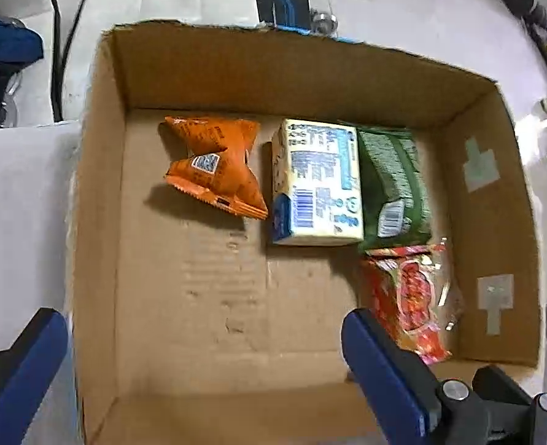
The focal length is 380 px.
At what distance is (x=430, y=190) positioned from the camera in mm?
360

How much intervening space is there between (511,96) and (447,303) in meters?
1.823

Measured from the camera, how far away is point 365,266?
31.2 centimetres

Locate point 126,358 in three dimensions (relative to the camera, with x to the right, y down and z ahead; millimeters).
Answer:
(-107, 105, 255)

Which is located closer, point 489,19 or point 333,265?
point 333,265

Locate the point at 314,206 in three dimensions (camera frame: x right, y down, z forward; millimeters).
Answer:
(31, -12, 277)

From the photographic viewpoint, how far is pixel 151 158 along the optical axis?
0.290 m

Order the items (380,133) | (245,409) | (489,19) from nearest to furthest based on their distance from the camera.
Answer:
(245,409), (380,133), (489,19)

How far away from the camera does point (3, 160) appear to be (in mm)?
257

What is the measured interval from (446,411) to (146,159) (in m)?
0.276

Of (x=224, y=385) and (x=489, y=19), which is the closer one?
(x=224, y=385)

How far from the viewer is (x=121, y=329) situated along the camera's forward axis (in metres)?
0.259

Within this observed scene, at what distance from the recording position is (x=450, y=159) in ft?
1.177

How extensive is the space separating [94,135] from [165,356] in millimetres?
169

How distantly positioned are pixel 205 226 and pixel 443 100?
24.6 cm

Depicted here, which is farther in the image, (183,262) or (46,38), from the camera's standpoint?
(46,38)

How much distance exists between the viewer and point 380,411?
0.089 metres

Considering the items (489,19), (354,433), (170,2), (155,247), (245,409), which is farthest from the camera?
(489,19)

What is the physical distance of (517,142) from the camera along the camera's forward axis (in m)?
0.274

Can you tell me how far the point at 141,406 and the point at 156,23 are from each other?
254 mm

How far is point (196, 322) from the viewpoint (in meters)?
0.276

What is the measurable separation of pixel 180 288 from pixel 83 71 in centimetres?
56.2

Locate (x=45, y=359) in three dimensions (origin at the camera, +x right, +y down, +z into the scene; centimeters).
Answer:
(-6.0, 3.9, 8.3)
